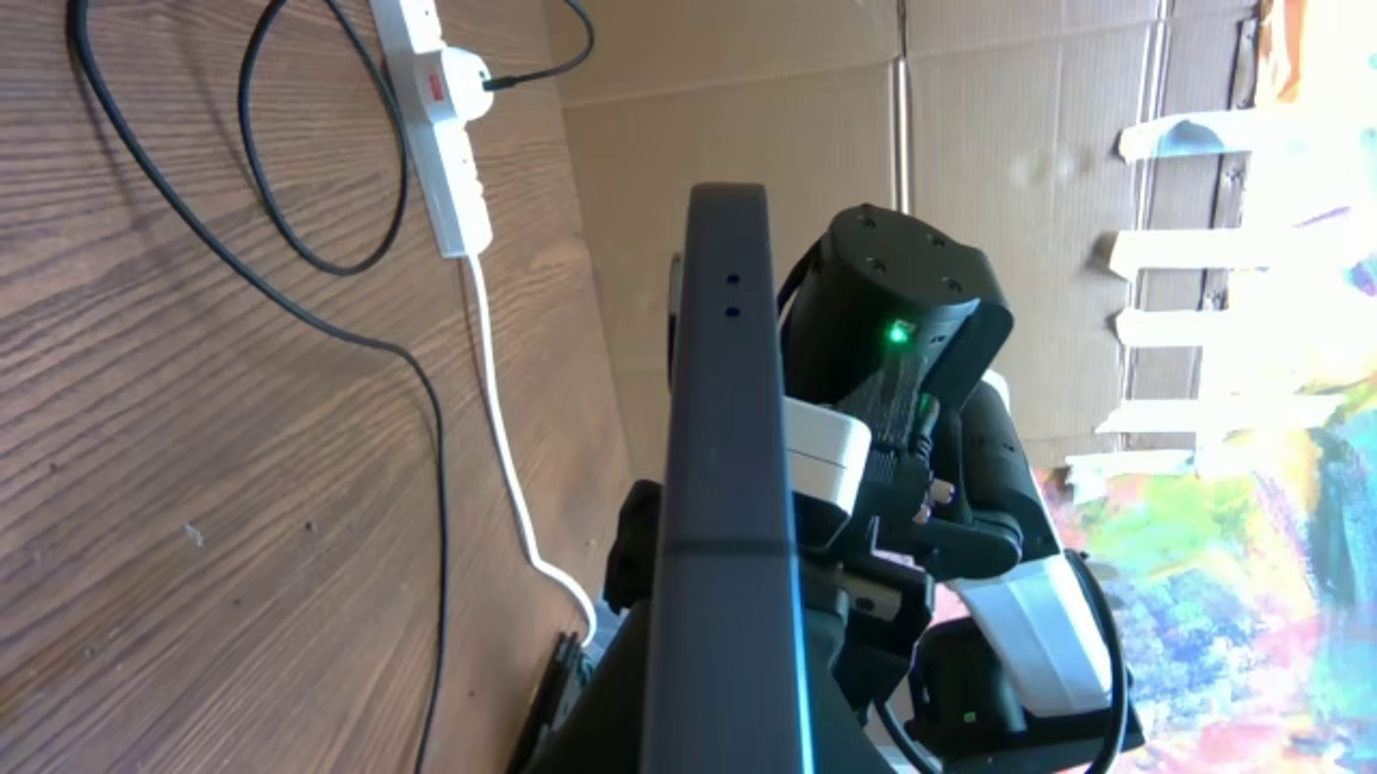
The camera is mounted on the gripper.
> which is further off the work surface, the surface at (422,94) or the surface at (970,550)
the surface at (970,550)
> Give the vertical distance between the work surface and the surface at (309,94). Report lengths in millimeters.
0 millimeters
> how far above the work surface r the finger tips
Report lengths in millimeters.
252 millimeters
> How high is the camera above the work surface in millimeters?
271 millimeters
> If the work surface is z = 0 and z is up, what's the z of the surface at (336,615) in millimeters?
0 millimeters
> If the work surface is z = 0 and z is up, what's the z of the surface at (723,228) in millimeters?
262 millimeters
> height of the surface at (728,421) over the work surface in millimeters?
263 millimeters
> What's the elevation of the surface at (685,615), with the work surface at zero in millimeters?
259 millimeters
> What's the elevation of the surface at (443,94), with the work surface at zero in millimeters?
41 millimeters
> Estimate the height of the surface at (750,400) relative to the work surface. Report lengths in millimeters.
265 millimeters
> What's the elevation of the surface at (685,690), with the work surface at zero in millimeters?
259 millimeters
